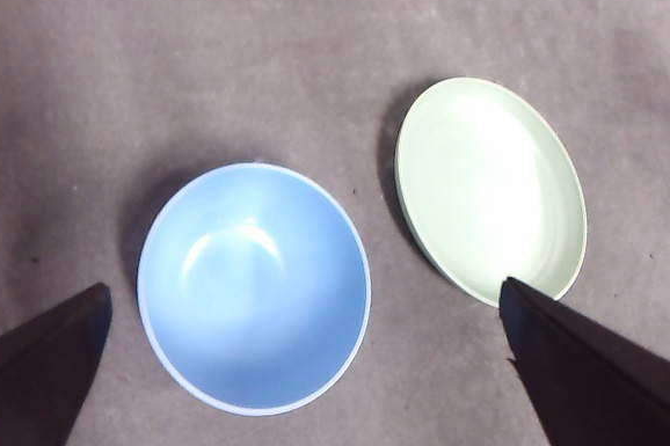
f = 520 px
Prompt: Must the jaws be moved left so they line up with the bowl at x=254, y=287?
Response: Yes

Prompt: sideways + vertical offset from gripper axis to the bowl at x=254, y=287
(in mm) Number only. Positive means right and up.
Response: -36, -122

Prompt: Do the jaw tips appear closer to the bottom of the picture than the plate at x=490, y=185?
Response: Yes

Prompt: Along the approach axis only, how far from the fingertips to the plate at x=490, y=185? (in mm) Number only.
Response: 322

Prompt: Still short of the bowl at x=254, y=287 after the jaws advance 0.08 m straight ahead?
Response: Yes

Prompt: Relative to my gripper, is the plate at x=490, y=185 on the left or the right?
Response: right

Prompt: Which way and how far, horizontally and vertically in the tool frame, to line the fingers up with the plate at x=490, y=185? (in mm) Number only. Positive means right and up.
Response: 159, -105

